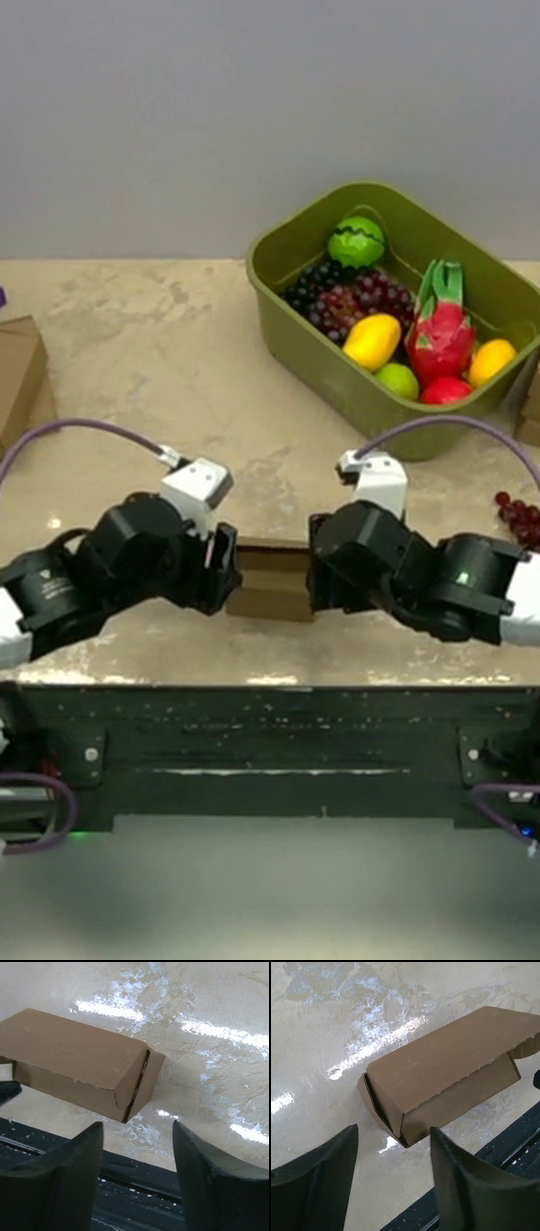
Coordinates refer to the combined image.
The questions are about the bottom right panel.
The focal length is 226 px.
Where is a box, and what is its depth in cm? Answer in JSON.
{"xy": [448, 1072], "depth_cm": 12.4}
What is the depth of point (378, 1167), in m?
0.25
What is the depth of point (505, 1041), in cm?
12.9
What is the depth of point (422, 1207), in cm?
26.1
